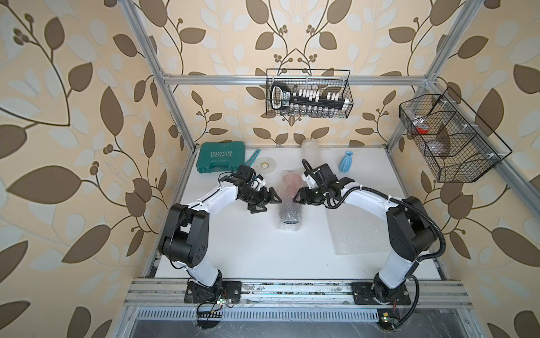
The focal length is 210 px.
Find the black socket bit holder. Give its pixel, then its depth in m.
(282, 96), 0.857 m
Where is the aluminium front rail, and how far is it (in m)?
(138, 292), 0.771 m
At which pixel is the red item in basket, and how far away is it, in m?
(423, 132), 0.830 m
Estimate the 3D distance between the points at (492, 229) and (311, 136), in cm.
82.9
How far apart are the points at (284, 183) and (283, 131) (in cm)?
35.4
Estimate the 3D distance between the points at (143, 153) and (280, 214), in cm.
61.2
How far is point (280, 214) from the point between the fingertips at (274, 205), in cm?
4.5
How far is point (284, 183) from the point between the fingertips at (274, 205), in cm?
13.3
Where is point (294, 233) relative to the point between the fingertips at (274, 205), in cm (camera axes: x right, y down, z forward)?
8.7, 12.7, 2.8
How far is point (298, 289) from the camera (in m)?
0.765
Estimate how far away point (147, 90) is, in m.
0.859
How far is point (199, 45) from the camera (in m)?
0.840
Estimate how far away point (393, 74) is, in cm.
91.8
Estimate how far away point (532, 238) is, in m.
0.569
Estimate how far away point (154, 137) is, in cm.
91.5
